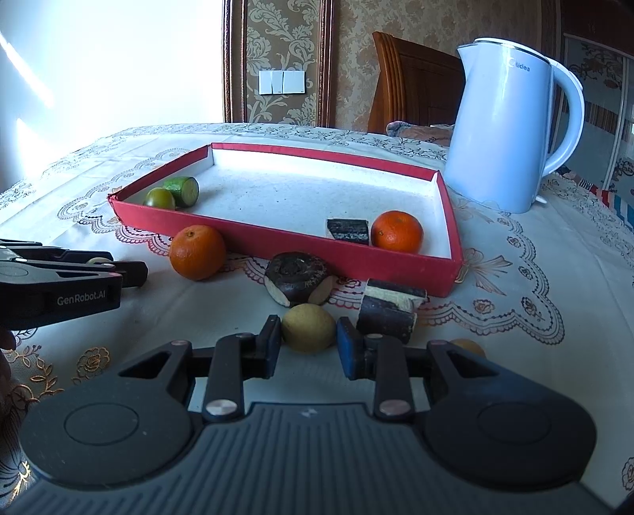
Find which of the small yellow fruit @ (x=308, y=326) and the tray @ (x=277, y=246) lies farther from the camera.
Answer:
Measured from the camera, the farther of the small yellow fruit @ (x=308, y=326) and the tray @ (x=277, y=246) is the tray.
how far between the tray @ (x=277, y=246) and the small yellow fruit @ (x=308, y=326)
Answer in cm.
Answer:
The vector from the tray @ (x=277, y=246) to the small yellow fruit @ (x=308, y=326) has a length of 8.8cm.
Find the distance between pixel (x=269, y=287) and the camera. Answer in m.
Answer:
Pixel (x=269, y=287) appears at a camera distance of 0.191m.
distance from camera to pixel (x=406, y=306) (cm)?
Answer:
Pixel (x=406, y=306) appears at a camera distance of 15.5cm.
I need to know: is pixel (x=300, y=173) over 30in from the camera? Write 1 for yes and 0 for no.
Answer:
0
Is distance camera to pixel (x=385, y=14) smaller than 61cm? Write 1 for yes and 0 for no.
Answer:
0
